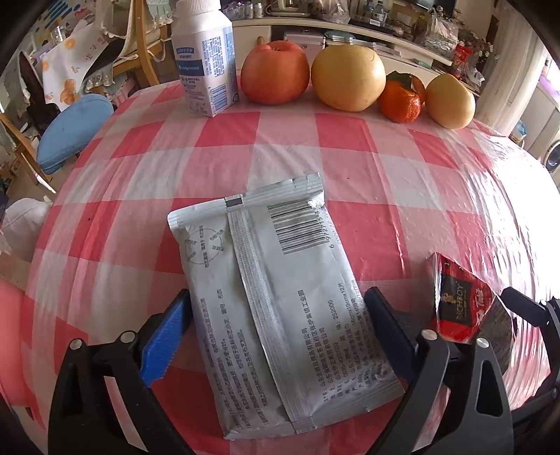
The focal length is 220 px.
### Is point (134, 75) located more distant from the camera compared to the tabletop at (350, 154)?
Yes.

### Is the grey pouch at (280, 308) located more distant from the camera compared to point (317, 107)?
No.

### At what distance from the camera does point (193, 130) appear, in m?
0.185 m.

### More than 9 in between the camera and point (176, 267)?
No.

